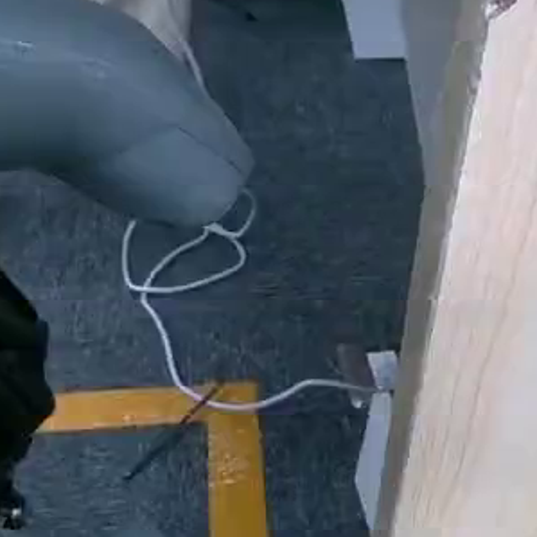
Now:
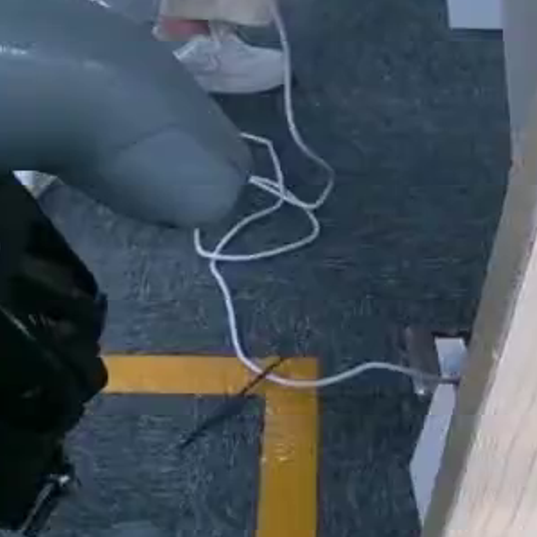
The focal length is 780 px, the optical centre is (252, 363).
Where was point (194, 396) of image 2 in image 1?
[136, 428]
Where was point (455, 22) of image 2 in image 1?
[359, 52]
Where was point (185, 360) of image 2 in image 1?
[124, 393]
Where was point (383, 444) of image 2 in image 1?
[326, 459]
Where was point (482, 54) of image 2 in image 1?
[387, 82]
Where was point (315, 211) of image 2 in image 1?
[240, 239]
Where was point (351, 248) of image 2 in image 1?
[278, 273]
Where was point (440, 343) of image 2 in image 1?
[372, 357]
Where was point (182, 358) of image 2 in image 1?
[120, 391]
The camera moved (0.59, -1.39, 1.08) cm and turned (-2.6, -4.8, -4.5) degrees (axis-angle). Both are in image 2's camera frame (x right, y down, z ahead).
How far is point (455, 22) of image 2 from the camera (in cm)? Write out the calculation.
Match in image 1: (359, 52)
Lens distortion: small
Without the rotation = (359, 52) rotated by (2.6, 4.8, 4.5) degrees = (456, 17)
Parallax in y = 17 − 22 = -5 px, too small to triangulate
Estimated depth ≈ 185.4 cm
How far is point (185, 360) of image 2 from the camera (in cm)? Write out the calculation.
Match in image 1: (124, 393)
Lens distortion: small
Without the rotation = (124, 393) rotated by (2.6, 4.8, 4.5) degrees = (190, 350)
Parallax in y = 350 − 360 = -10 px
Pixels from centre = 350 − 363 = -13 px
Depth = (focal length × move down − pixels from centre × move ahead) ÷ parallax = (780 × (-1.39) − (-13) × 1.08) ÷ (-10) = (-1084.2 − (-14.04)) ÷ (-10) = -1070.16 ÷ (-10) = 107.0 cm
